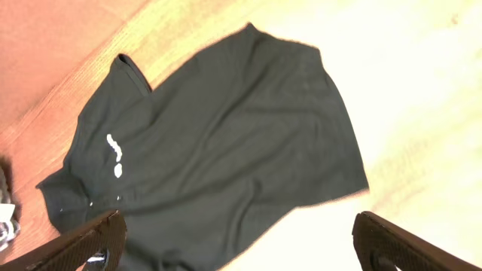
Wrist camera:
Q: How far should you strafe to line up with the dark fabric at <235, 140>?
A: Left 0.8 cm.
Q: Give the along-axis distance from the fingertip plane to the dark fabric at <235, 140>.
A: 30.6 cm.
